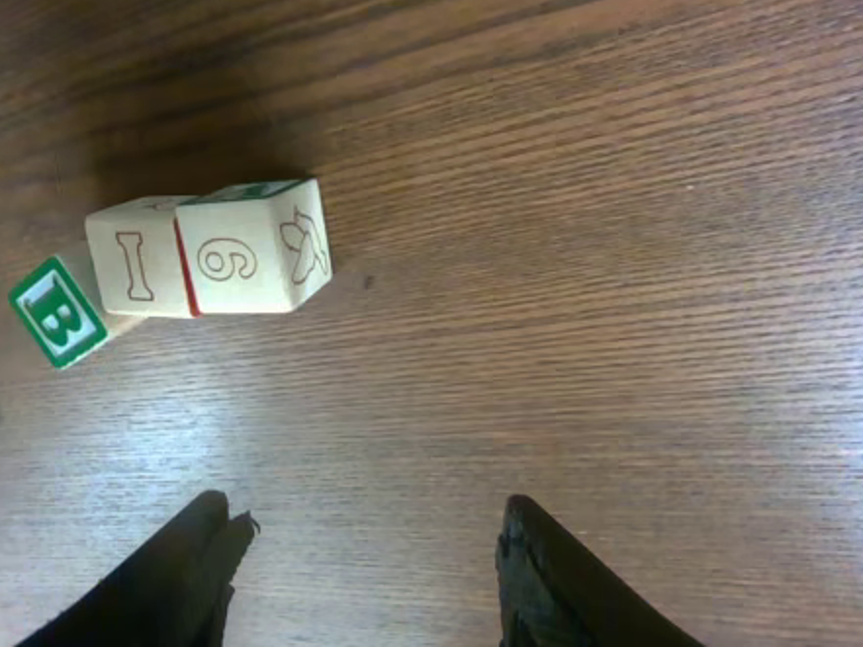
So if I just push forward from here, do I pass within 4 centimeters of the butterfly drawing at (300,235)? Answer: yes
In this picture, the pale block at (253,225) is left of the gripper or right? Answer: left
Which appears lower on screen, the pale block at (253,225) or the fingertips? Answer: the fingertips
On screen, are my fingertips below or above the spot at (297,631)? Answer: above
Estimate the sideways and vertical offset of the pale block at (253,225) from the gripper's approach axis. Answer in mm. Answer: left 28 millimeters, then up 20 millimeters
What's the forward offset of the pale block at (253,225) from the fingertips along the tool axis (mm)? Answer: 80 millimeters
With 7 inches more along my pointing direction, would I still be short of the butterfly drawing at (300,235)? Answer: no
